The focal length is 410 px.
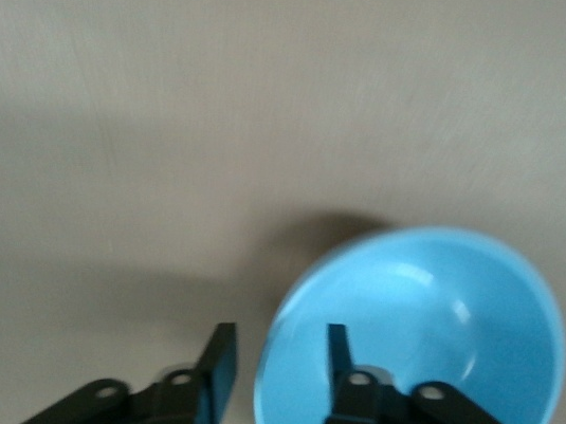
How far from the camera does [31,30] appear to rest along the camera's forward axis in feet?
0.56

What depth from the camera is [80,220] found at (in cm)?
18.7

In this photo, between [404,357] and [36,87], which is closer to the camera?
[36,87]

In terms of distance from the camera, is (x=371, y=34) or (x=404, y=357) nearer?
(x=371, y=34)

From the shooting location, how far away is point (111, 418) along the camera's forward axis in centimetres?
10.7

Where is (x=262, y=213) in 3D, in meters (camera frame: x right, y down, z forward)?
(-0.009, 0.000, 0.193)

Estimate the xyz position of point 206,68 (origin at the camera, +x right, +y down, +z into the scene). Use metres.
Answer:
(-0.033, -0.062, 0.178)

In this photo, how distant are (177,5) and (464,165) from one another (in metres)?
0.15

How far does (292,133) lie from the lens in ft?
0.61

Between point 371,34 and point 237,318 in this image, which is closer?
point 371,34

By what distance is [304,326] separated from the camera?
0.19 meters

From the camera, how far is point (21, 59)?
0.567 feet

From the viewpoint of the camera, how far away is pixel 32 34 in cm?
17.1

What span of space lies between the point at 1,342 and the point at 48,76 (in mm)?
123

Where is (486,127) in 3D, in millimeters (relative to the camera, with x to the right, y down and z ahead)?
(98, -41, 192)

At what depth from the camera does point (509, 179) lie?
198mm

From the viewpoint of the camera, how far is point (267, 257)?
0.646ft

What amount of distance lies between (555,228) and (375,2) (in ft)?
0.48

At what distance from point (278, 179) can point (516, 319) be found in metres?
0.12

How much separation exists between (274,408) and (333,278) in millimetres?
62

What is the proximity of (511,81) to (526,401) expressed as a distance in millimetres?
147
